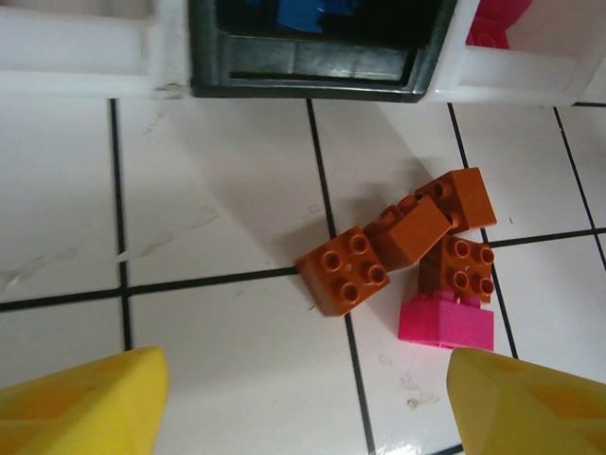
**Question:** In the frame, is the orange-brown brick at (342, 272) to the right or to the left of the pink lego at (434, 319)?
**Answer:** Left.

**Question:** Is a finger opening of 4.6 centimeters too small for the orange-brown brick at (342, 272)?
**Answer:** No.

